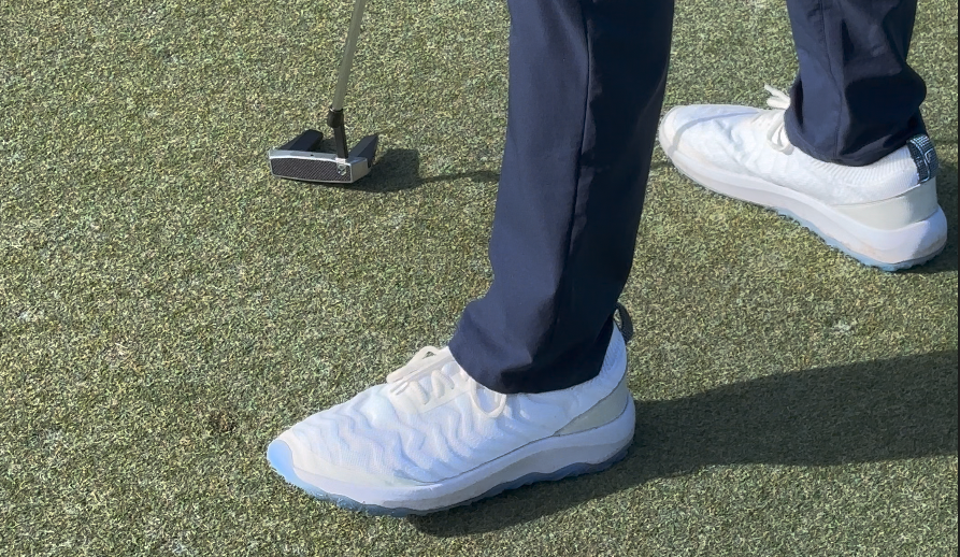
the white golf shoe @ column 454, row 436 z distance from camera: 122 cm
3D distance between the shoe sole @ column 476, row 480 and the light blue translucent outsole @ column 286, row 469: 15 cm
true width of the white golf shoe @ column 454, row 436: 13 cm
